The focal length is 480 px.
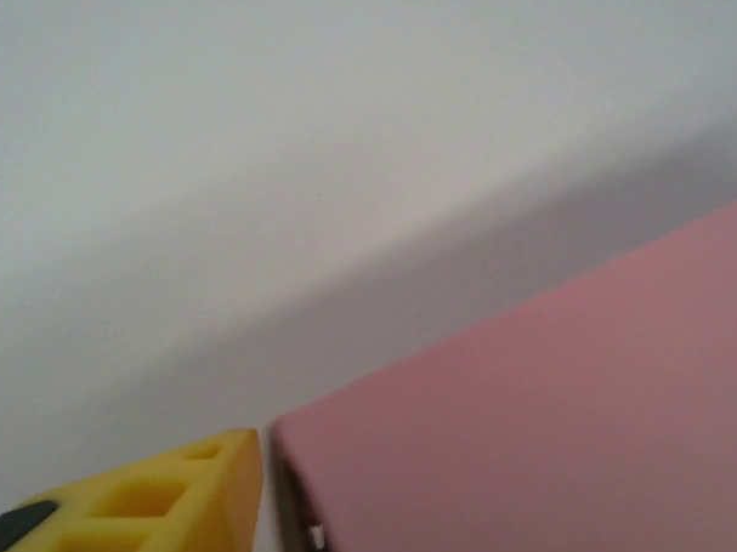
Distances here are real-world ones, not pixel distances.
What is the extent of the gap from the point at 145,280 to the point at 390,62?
148mm

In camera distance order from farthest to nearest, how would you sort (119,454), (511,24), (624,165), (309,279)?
(511,24) → (624,165) → (309,279) → (119,454)

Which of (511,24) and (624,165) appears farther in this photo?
(511,24)

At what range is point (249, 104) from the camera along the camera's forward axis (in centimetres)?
20.5

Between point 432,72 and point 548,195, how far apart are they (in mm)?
83

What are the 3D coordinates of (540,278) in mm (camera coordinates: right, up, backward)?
(62, -1, -170)

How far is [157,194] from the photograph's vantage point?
17.8 centimetres

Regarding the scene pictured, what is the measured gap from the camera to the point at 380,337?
0.508ft

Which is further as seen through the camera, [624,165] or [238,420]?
[624,165]

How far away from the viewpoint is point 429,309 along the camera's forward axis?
0.528 feet

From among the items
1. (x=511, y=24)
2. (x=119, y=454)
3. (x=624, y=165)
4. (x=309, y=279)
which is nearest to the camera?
(x=119, y=454)

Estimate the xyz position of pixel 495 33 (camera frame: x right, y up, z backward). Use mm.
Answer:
(65, 123, -240)

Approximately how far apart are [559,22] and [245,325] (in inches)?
8.88

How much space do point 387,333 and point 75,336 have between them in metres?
0.10

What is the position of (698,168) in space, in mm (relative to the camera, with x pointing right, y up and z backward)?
(141, 46, -202)

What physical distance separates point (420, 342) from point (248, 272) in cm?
6.3

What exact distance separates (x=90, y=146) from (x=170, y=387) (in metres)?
0.11

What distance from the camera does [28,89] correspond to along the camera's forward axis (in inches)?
7.96

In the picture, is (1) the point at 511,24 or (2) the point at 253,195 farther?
(1) the point at 511,24

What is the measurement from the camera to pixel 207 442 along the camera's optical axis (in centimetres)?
8.4

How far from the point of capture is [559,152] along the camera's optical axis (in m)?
0.20

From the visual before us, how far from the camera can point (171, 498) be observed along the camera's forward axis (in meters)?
0.07

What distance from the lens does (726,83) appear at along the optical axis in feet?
0.76
